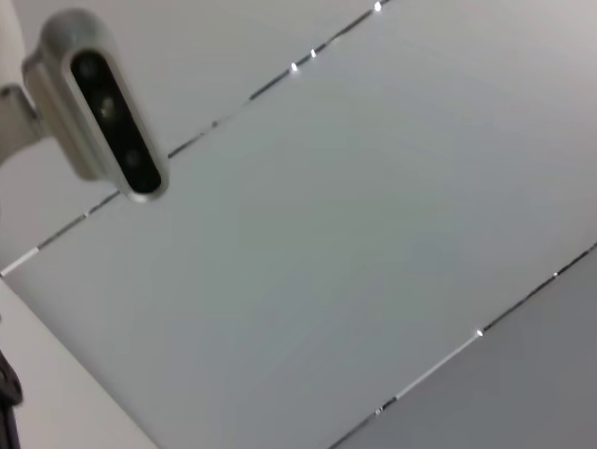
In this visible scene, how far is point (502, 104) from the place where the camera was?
777 mm

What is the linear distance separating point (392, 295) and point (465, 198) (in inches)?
5.55

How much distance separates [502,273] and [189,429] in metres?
0.410

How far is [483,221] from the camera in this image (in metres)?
0.795

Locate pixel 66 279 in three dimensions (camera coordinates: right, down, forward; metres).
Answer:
(-0.244, 0.058, 0.726)

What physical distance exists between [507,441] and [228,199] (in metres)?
0.376

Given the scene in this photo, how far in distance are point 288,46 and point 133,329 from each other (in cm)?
34.8

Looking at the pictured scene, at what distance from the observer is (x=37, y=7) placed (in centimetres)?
68.1

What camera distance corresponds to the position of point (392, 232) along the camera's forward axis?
2.552 ft

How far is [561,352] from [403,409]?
194 millimetres

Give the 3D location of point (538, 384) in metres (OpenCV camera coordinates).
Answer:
(0.245, 0.163, 0.684)

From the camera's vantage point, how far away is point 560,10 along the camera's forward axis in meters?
0.774

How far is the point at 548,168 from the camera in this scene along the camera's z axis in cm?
79.9

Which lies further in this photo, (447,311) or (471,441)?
(447,311)

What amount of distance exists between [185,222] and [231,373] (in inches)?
7.15

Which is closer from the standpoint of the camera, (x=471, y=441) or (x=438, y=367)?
(x=471, y=441)

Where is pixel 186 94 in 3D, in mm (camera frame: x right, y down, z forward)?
(-117, -135, 717)

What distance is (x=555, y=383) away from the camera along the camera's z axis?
67.0cm

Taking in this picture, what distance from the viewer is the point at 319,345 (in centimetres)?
78.4

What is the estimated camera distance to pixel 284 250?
2.492 feet
